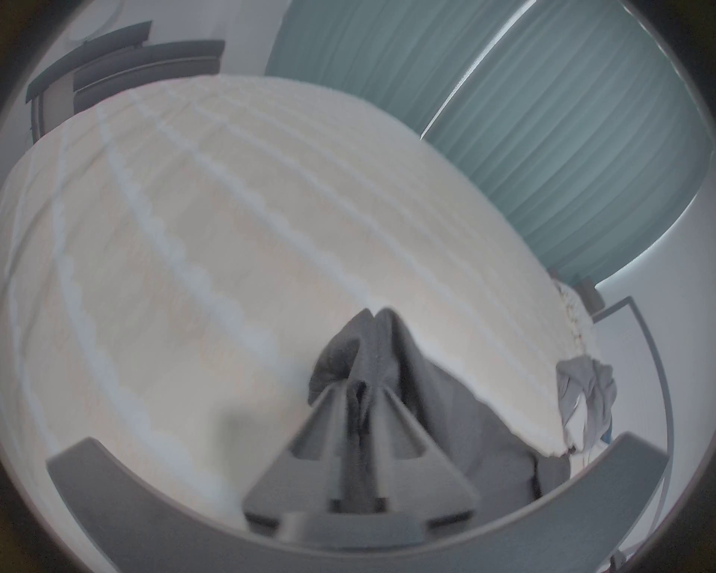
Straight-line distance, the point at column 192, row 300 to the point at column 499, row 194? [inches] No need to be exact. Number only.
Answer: 60
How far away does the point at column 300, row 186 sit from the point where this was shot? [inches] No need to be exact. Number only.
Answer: 7
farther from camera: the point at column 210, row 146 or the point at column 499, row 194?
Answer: point at column 499, row 194
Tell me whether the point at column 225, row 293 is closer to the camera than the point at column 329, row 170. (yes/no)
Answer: Yes
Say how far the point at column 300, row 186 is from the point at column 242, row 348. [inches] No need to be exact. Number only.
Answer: 6
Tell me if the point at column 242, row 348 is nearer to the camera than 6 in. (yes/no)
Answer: Yes
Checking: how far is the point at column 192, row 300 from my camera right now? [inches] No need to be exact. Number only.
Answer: 4
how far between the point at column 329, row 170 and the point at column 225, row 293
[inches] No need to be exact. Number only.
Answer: 7
